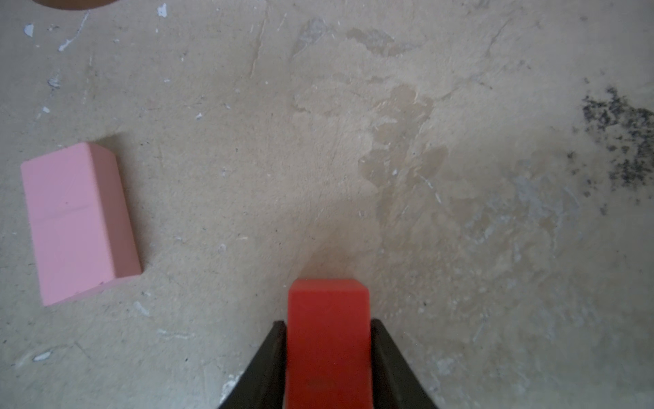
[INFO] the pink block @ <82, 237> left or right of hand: Left
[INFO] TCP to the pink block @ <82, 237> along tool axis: 2.0 centimetres
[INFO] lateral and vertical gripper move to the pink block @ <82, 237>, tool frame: Left: 10.2 centimetres, up: 3.2 centimetres
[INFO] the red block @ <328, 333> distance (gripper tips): 1.6 centimetres
